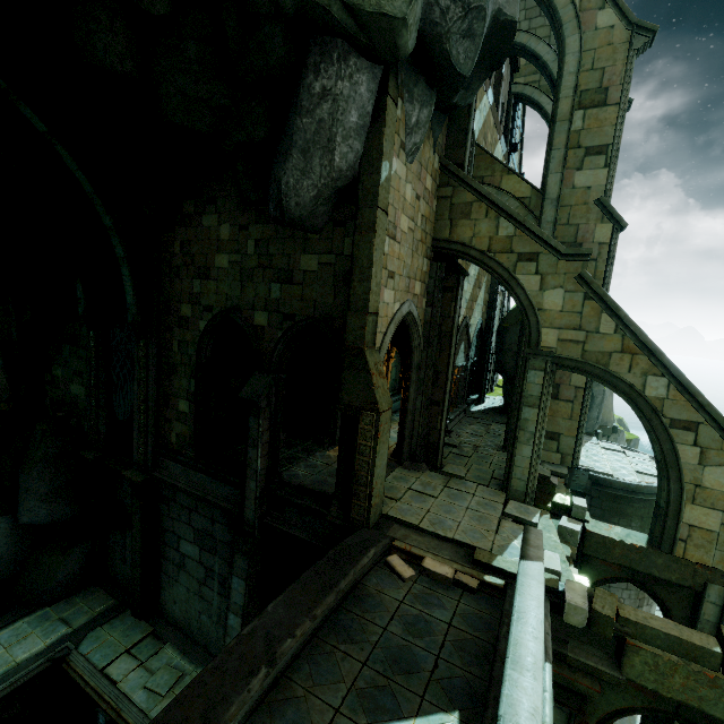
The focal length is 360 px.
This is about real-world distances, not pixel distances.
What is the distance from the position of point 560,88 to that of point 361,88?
10125 mm

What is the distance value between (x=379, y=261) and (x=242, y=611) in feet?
35.0

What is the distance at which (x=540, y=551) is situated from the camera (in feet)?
21.5

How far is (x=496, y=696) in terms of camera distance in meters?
4.82

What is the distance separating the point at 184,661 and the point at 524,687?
13.6 meters

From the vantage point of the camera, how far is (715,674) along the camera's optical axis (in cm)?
616

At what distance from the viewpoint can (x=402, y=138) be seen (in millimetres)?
8859

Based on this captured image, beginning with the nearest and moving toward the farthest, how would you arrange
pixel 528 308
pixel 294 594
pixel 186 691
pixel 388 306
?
pixel 186 691 < pixel 294 594 < pixel 388 306 < pixel 528 308

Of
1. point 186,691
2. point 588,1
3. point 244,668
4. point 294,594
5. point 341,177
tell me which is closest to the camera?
point 186,691

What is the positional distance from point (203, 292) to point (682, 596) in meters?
16.1

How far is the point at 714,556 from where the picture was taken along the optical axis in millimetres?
9211

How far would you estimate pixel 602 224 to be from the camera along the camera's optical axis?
1321 centimetres

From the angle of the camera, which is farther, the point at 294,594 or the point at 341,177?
the point at 341,177

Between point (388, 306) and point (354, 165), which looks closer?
point (354, 165)

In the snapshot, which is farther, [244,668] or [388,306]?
[388,306]

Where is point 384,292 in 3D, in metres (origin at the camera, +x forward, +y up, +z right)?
(9.17, 1.76, 0.56)

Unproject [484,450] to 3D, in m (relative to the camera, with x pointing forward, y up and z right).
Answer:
(15.20, -3.73, 5.15)

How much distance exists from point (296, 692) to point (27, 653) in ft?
44.8

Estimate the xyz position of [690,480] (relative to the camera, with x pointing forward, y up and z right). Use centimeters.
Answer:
(931, -304, 845)

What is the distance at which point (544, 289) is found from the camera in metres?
10.5

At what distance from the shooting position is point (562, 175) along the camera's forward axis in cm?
1360

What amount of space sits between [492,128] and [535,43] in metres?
4.38

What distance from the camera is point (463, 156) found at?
11492 millimetres
